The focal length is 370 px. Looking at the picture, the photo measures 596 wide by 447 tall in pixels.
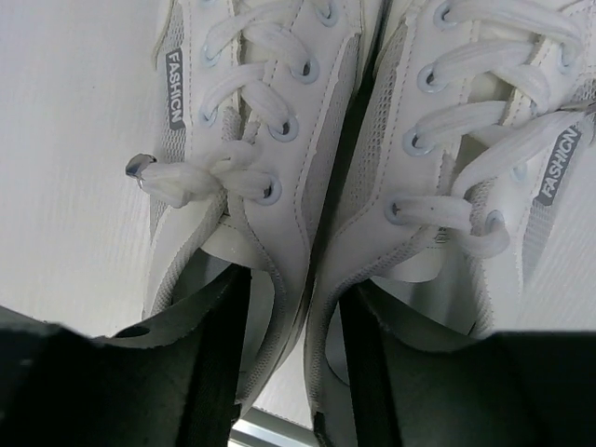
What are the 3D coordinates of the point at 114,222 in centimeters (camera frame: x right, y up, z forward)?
(-10.3, 0.1, 20.2)

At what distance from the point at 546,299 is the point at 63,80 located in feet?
0.889

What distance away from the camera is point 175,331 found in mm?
76

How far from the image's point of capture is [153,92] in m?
0.181

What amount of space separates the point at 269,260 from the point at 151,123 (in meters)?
0.119

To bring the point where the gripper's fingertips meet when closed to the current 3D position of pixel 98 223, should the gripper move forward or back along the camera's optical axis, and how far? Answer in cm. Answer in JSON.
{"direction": "forward", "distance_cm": 5.4}

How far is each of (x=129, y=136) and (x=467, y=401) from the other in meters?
0.198

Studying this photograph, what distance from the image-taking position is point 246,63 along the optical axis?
0.112 metres

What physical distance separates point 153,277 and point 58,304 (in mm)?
139

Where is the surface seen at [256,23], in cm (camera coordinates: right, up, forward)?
(-1.3, 6.0, 10.9)

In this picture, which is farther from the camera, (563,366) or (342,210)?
(342,210)

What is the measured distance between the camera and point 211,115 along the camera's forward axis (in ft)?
0.361

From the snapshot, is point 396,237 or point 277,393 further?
point 277,393

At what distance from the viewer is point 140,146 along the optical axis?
0.189m

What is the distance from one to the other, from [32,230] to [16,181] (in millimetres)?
29

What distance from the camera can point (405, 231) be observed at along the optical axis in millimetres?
103

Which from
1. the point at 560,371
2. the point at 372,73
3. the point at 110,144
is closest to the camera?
the point at 560,371

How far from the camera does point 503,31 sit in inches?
4.20

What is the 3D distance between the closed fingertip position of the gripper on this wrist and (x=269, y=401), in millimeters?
117

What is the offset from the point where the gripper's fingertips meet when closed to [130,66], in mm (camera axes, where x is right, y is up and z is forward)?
(-81, 96, 30)

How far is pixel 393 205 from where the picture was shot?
0.106 meters

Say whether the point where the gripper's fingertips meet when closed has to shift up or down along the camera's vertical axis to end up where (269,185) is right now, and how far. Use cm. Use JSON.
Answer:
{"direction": "up", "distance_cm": 2.9}

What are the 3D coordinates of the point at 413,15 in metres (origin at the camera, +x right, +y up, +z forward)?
(0.036, 0.067, 0.116)

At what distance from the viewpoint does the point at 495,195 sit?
3.98 inches

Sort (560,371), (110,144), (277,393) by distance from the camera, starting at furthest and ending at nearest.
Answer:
1. (277,393)
2. (110,144)
3. (560,371)

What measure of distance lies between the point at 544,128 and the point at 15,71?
0.239 m

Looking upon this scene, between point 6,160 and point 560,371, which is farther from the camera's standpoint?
point 6,160
